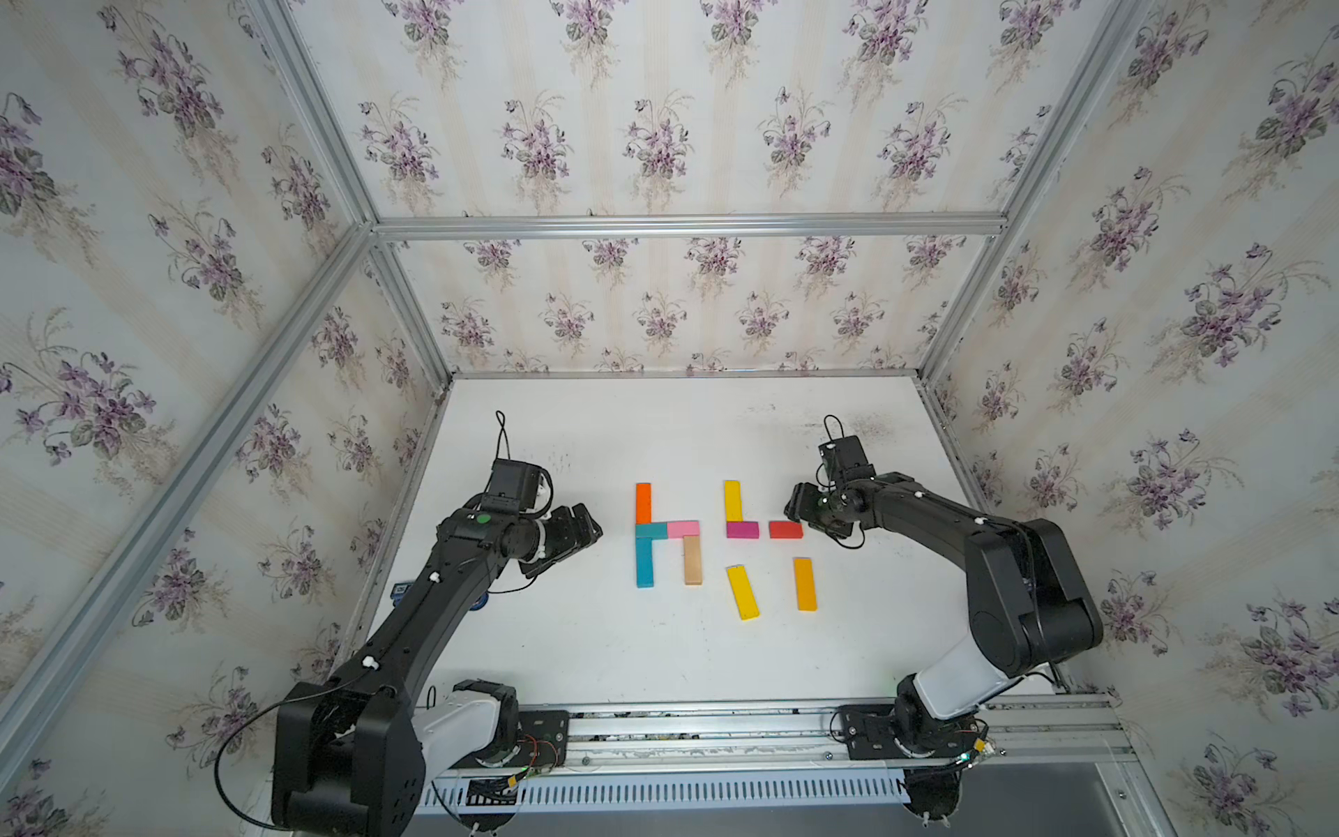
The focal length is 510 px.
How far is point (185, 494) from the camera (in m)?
0.567
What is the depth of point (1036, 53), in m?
0.784
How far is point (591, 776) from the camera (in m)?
0.726
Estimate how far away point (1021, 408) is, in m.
0.984
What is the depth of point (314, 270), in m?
0.826
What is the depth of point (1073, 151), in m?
0.848
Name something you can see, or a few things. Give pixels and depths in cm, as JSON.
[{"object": "yellow long wooden block", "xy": [747, 608], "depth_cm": 87.5}, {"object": "orange wooden block", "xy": [644, 490], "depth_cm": 100.9}, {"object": "natural beige wooden block", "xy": [692, 546], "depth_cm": 93.9}, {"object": "amber long wooden block", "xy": [807, 591], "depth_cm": 90.4}, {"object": "yellow short wooden block", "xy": [734, 493], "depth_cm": 100.8}, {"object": "aluminium mounting rail", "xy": [803, 737], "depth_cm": 76.3}]
